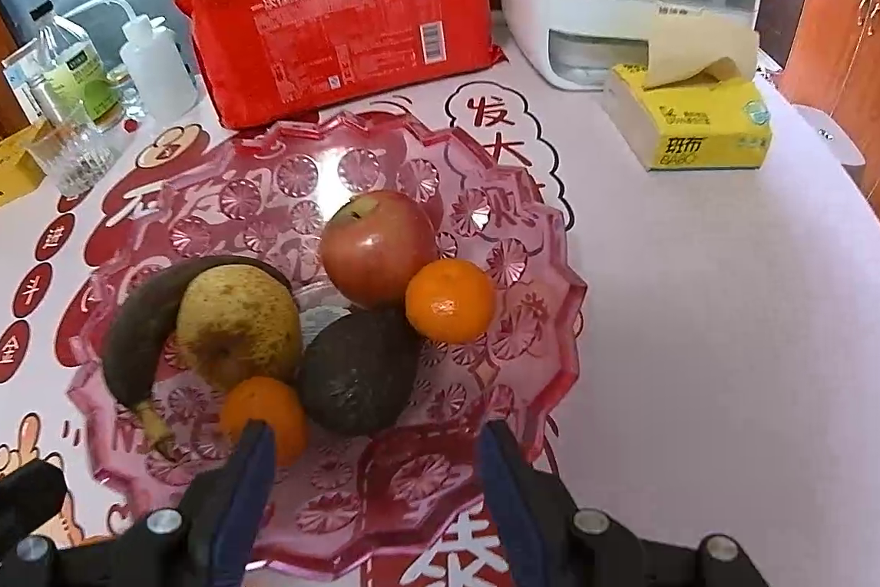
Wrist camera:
Q1. Picture-wise, is the yellowish fruit seen at (239, 328) up or down from the yellow tissue box seen at (696, 124)?
A1. Down.

Q2. The red apple doesn't move. Which way, right or left, does the yellow tissue box seen at (696, 124) need to travel in the image to reach it?
A2. Left.

Q3. Using the orange seen at (452, 296) as the anchor, say whether the yellow tissue box seen at (696, 124) is right or left of it in the image.
A3. Right.

Q4. quick one: does the yellow tissue box seen at (696, 124) move right or left to get to the yellowish fruit seen at (239, 328)?
A4. Left.

Q5. Is a finger opening of 100 millimetres too small for the orange seen at (452, 296)? Write 1 for yes and 0 for no.
A5. 0

Q6. Which way does the yellowish fruit seen at (239, 328) have to go in the picture to reach the red apple? Up or down?
A6. Up.

